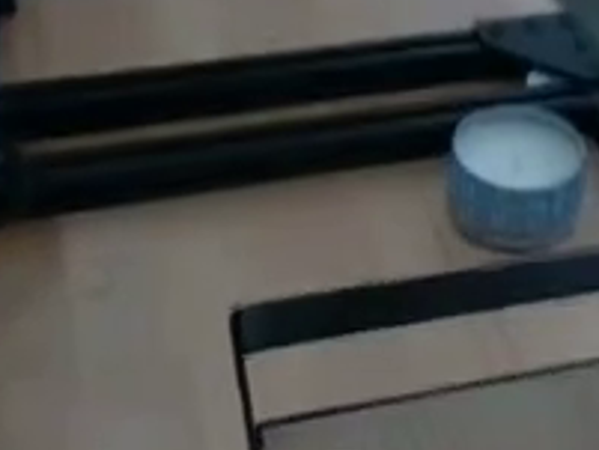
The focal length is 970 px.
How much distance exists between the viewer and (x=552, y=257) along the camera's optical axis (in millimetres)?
424

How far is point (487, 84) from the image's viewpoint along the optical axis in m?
0.497

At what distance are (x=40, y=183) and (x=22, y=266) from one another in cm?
3.9

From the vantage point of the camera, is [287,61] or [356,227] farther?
[287,61]

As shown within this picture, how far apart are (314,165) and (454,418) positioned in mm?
155

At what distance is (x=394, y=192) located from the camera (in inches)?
18.21

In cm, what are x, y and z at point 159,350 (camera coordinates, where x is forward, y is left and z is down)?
(40.1, 5.4, 5.1)

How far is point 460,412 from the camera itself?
368mm

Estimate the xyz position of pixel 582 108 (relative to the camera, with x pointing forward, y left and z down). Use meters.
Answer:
(0.471, -0.140, -0.058)

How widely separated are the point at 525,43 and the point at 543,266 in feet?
0.462

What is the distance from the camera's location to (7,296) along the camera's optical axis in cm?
42.8

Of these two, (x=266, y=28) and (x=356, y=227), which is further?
(x=266, y=28)

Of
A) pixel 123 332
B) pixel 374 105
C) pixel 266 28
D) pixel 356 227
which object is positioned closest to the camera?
pixel 123 332

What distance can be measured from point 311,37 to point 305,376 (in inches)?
8.91

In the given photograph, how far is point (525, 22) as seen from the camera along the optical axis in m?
0.520

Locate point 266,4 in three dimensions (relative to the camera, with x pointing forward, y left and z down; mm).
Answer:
(571, 15, -123)

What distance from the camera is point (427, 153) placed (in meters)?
0.476

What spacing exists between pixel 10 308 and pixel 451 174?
193 mm

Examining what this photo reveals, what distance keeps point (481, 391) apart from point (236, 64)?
0.219 metres

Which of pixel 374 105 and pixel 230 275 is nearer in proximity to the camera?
pixel 230 275

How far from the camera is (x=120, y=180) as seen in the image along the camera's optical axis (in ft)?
1.507

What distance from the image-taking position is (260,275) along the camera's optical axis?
0.428 metres

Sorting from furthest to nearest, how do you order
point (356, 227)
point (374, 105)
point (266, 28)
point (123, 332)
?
1. point (266, 28)
2. point (374, 105)
3. point (356, 227)
4. point (123, 332)
